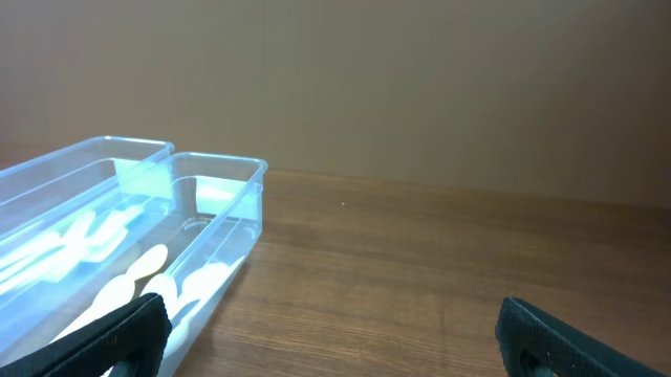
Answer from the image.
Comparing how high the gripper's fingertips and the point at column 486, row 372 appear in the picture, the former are higher.
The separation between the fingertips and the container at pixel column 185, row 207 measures 17 inches.
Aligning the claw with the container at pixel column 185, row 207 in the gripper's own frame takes 8 inches to the left and 6 inches down.
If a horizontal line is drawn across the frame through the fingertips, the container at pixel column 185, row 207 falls above it.
